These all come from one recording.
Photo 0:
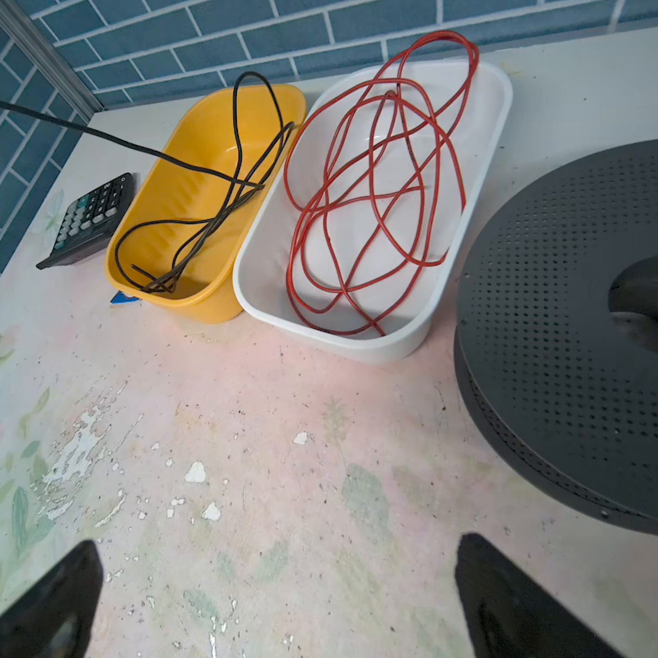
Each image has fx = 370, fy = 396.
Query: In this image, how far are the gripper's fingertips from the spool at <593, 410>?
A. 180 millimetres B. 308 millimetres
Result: A
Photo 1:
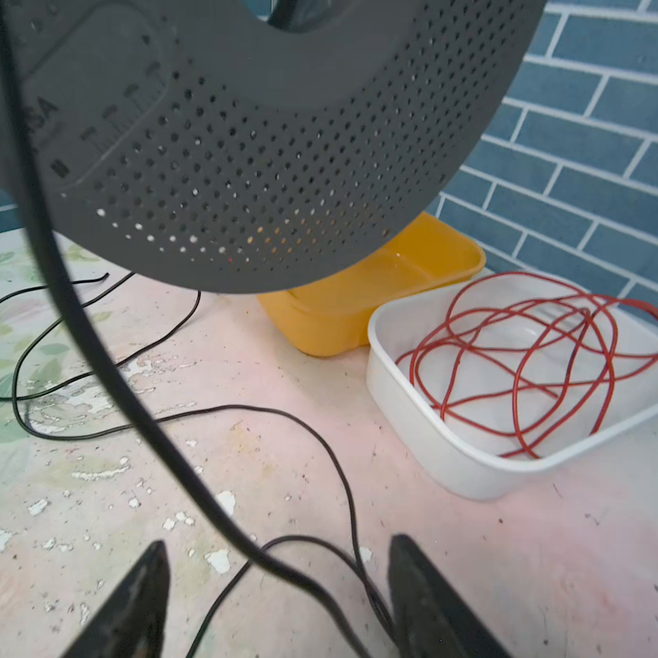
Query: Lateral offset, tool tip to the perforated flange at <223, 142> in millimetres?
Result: left 13 millimetres
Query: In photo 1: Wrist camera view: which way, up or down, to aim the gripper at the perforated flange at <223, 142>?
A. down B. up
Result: B
